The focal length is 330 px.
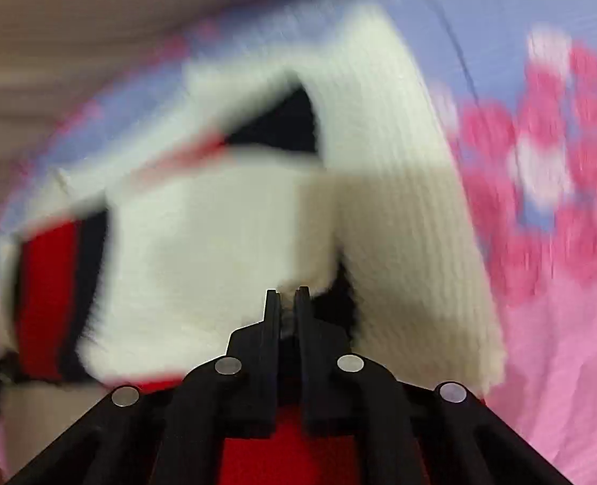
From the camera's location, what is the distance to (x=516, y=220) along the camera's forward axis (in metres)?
0.13

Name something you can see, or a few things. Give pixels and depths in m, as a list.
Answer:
- sweater (220,245): 0.165 m

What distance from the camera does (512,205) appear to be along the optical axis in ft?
0.45

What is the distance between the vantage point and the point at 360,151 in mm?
151

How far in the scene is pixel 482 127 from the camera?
15.1cm

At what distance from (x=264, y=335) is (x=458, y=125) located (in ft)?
0.48

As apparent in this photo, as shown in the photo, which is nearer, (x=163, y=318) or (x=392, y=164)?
(x=392, y=164)

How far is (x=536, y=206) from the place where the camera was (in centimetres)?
13.0

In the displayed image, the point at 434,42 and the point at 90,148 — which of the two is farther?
the point at 90,148

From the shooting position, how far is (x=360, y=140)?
15.2 cm

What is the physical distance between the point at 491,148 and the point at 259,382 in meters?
0.15

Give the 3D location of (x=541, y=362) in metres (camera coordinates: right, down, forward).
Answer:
(0.108, 0.056, 0.111)

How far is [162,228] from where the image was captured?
0.18 meters

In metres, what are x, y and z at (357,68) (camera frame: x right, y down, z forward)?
(0.034, -0.096, 0.163)

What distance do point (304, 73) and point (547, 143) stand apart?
145 millimetres

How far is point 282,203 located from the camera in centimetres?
15.9

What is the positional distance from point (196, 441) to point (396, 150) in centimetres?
13.7

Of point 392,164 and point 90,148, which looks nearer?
point 392,164
